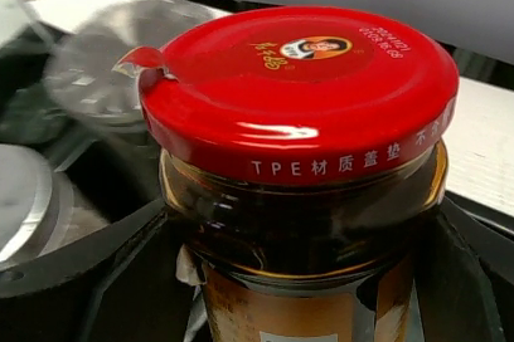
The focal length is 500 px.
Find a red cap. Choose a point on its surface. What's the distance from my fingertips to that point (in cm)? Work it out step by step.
Where the fingertips would meet: at (308, 191), depth ≈ 14.9 cm
Red cap: at (291, 97), depth ≈ 8.7 cm
Ahead = object depth - fingertip depth = 8.7 - 14.9 = -6.2 cm
Right of the fingertips ≈ 0.0 cm
Down from the fingertips ≈ -2.3 cm
Distance = sqrt(ahead^2 + right^2 + down^2) = sqrt((-6.2)^2 + 0.0^2 + (-2.3)^2) = 6.6 cm
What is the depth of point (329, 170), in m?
0.081
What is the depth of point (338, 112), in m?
0.082
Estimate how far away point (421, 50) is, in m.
0.104
